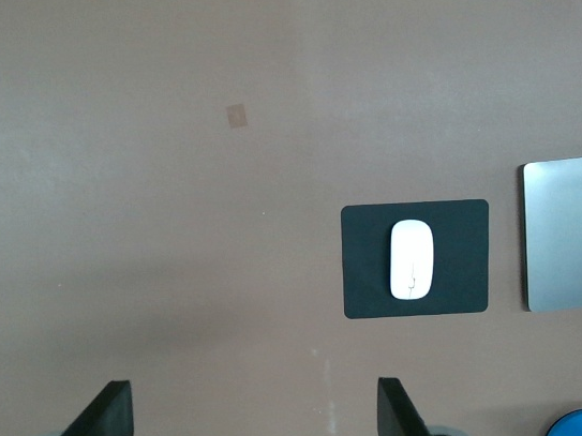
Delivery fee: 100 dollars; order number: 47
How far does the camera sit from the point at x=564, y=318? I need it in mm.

601

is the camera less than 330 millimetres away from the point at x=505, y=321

no

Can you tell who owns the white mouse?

No, I can't tell who owns it from the photo.

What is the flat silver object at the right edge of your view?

It looks like a closed laptop

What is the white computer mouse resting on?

A dark mouse pad

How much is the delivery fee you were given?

100 dollars

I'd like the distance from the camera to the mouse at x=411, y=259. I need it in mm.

572

